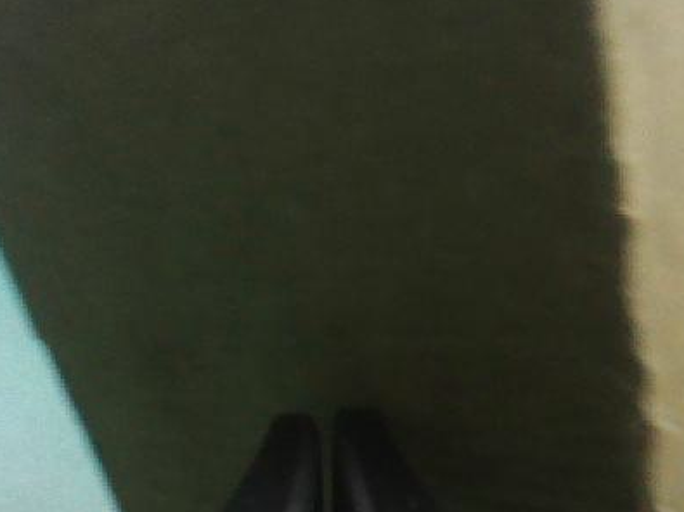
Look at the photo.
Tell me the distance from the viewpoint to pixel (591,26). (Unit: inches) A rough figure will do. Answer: 3
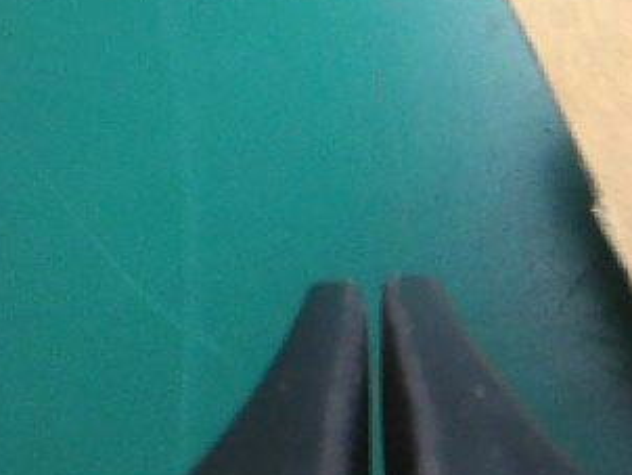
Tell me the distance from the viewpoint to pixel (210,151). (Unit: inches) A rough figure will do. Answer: 15
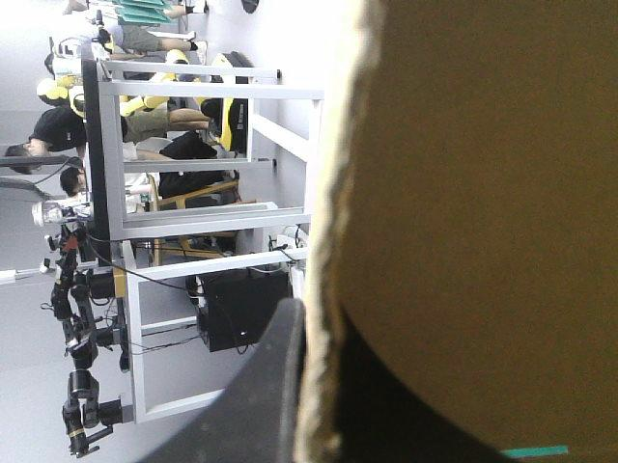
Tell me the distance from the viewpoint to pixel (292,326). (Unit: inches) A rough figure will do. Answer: 4
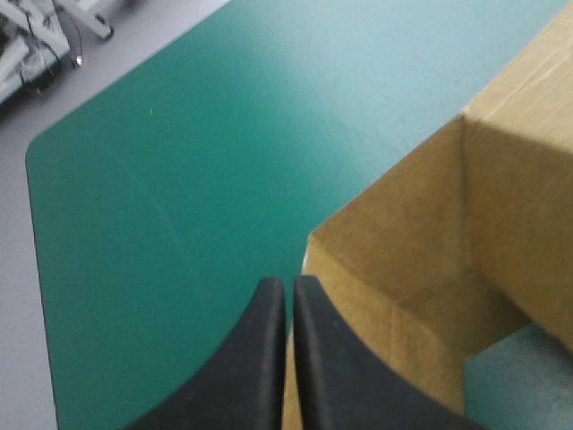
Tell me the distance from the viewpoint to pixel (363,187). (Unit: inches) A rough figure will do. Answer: 16
